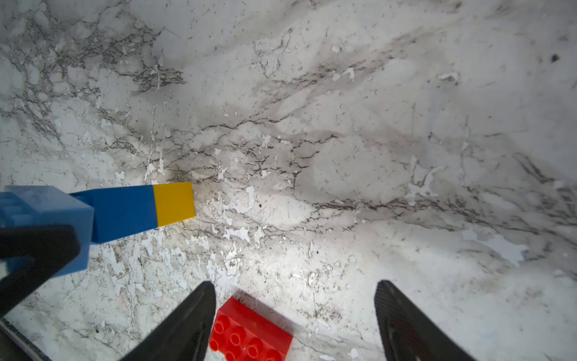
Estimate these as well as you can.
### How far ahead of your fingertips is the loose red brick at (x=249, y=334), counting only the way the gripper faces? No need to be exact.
Along the tool axis, the loose red brick at (x=249, y=334) sits beyond the tool tip by 3 cm.

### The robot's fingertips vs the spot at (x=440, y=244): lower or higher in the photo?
In the photo, the robot's fingertips appear lower than the spot at (x=440, y=244).

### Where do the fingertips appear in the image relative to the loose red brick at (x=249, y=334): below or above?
In the image, the fingertips are above the loose red brick at (x=249, y=334).

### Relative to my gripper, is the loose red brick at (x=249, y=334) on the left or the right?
Measured against the claw, the loose red brick at (x=249, y=334) lies left.

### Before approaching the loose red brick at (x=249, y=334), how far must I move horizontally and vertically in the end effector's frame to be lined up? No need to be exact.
In the gripper's own frame, pointing the fingers straight at the loose red brick at (x=249, y=334) calls for a shift of 3 cm to the left and 9 cm down.

